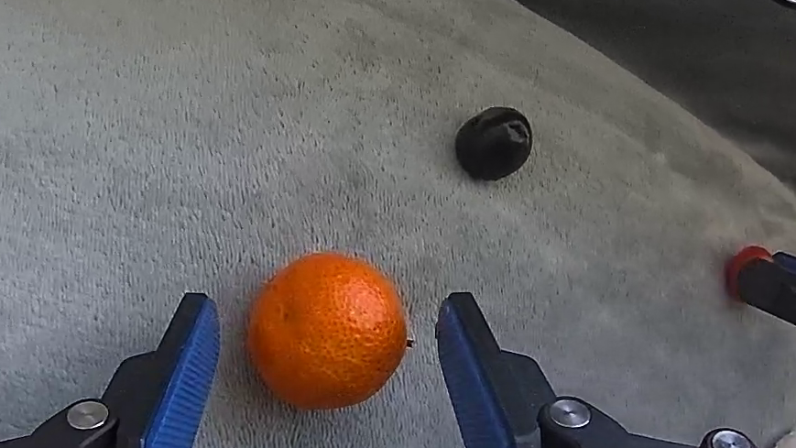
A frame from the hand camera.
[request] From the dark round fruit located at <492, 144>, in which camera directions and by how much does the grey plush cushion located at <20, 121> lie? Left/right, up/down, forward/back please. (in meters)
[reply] 0.133 m left; 0.006 m up; 0.030 m back
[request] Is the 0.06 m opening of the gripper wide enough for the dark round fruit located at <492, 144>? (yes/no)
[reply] yes
